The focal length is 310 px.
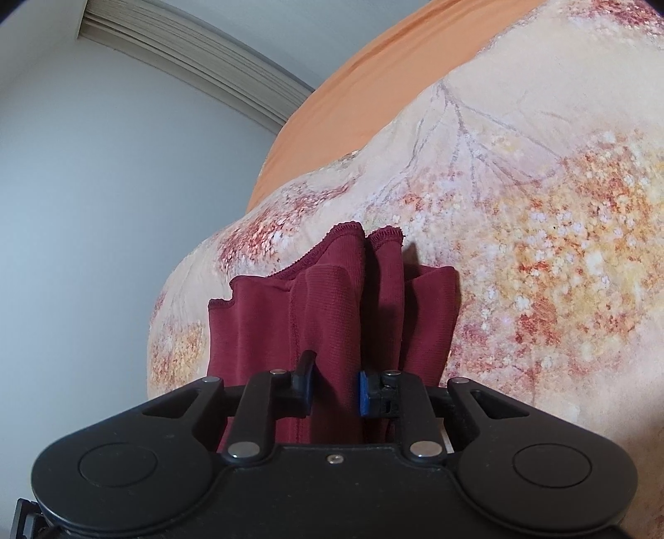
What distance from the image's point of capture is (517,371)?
11.8cm

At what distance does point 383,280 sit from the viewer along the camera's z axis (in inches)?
5.79

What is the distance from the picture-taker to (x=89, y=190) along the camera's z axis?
49.81 inches

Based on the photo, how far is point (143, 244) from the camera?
145.0cm

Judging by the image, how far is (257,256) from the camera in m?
0.334

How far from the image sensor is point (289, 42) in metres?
1.611

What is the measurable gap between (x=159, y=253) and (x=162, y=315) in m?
1.111

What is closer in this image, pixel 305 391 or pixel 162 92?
pixel 305 391

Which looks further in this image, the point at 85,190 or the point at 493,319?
the point at 85,190

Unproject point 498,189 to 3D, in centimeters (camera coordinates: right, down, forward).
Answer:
(9.8, -5.7, 16.3)

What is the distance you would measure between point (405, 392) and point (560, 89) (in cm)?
21.7

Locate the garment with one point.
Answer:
(332, 307)

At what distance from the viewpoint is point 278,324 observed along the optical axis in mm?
212

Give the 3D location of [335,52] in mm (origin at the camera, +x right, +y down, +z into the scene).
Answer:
(-14, -1561, 1652)

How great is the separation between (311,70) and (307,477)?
92.50 inches

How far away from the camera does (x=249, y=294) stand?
22.3 centimetres

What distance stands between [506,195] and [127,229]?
1785mm

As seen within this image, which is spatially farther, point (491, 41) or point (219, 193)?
point (219, 193)
